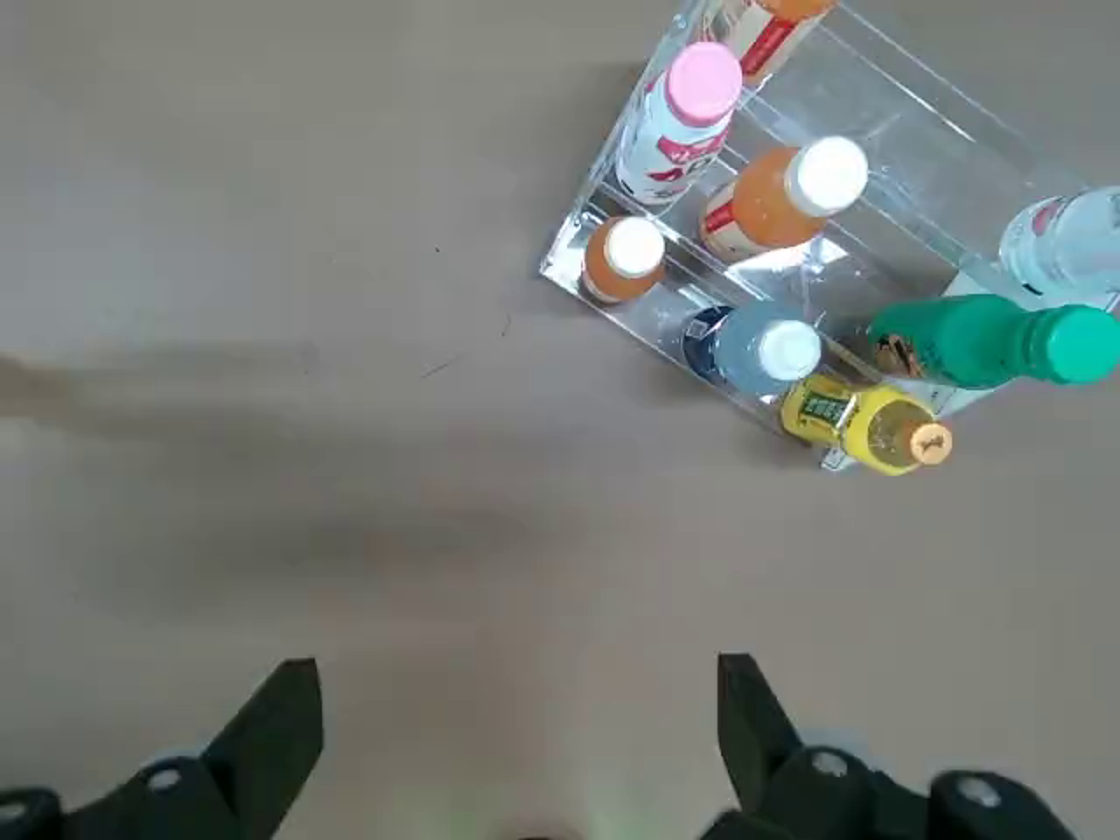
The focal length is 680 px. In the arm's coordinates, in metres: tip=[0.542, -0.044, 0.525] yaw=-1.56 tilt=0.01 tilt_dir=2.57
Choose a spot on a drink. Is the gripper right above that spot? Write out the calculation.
Drink: pixel (779, 202)
Spot straight below the gripper: (557, 414)
Error right in the picture ≈ 0.133 m
Error up in the picture ≈ 0.152 m
Picture right, in the arm's axes = (cos(yaw), sin(yaw)) = (cos(-1.56), sin(-1.56)) = (0.011, -1.000)
Picture up, in the arm's axes = (-sin(yaw), cos(yaw)) = (1.000, 0.011)
Move = error right · picture right + error up · picture up = 0.133 · (0.011, -1.000) + 0.152 · (1.000, 0.011) = (0.153, -0.131) m
Target = tip + move = (0.542, -0.044) + (0.153, -0.131) = (0.695, -0.175) m
Distance to move = √(0.153² + (-0.131)²) = 0.201 m
Lined up (within 0.02 m)? 0.201 ≥ 0.02, so no
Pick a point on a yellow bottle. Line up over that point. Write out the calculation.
Yellow bottle: pixel (884, 427)
Spot straight below the gripper: (557, 414)
Error right in the picture ≈ 0.239 m
Error up in the picture ≈ 0.009 m
Picture right, in the arm's axes = (cos(yaw), sin(yaw)) = (cos(-1.56), sin(-1.56)) = (0.011, -1.000)
Picture up, in the arm's axes = (-sin(yaw), cos(yaw)) = (1.000, 0.011)
Move = error right · picture right + error up · picture up = 0.239 · (0.011, -1.000) + 0.009 · (1.000, 0.011) = (0.012, -0.239) m
Target = tip + move = (0.542, -0.044) + (0.012, -0.239) = (0.554, -0.283) m
Distance to move = √(0.012² + (-0.239)²) = 0.239 m
Already lined up (within 0.02 m)? 0.239 ≥ 0.02, so no
